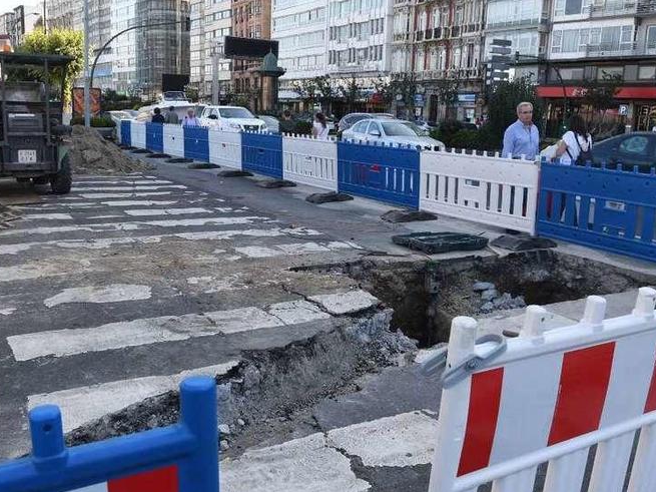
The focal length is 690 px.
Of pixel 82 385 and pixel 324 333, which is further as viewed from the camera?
pixel 324 333

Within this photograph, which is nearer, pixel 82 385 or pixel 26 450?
pixel 26 450

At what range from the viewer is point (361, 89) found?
2932 inches

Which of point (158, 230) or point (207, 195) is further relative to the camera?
point (207, 195)

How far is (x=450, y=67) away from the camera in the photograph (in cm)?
6768

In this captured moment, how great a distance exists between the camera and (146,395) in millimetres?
4068

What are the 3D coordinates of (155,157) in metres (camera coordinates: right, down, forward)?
(-5.64, -2.88, 22.41)

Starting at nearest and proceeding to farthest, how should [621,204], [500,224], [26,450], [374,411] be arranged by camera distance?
[26,450] < [374,411] < [621,204] < [500,224]

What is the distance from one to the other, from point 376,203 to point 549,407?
33.8ft

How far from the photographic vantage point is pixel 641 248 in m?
7.80

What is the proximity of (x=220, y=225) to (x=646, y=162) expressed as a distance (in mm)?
8218

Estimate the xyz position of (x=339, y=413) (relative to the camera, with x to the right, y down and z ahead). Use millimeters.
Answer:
(65, 1002, 4141)

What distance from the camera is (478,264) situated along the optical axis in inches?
313

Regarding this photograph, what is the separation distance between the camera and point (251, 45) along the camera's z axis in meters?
45.9

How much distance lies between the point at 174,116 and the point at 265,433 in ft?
78.5

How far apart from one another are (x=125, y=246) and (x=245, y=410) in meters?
4.53

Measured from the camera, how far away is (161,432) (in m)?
1.40

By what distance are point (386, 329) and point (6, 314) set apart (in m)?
3.14

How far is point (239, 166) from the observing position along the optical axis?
17156 millimetres

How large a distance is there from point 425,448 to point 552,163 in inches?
235

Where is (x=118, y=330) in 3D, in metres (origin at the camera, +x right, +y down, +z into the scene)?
(-1.60, 0.64, 5.22)

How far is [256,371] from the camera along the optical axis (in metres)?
4.64

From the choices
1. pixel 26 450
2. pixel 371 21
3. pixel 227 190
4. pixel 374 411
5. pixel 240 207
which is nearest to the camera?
pixel 26 450
